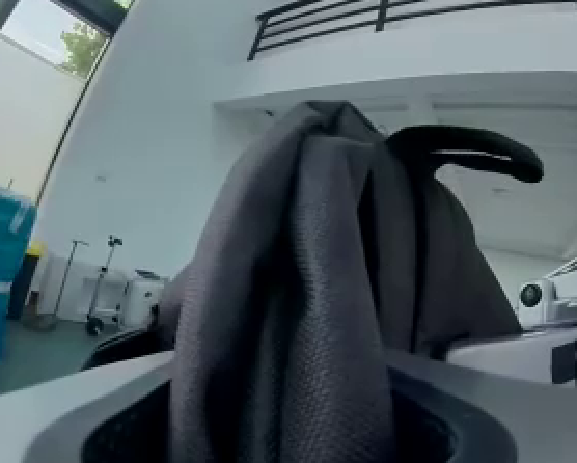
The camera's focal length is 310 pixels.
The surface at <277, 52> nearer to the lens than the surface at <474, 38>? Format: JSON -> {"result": false}
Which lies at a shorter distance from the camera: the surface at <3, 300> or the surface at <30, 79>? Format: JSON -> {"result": "surface at <3, 300>"}
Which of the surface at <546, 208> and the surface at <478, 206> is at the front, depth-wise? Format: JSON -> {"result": "surface at <546, 208>"}
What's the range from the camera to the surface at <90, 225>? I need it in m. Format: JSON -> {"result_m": 2.24}
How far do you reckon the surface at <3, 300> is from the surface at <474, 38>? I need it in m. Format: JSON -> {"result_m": 3.01}
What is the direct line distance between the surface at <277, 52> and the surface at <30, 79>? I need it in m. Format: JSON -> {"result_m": 2.26}
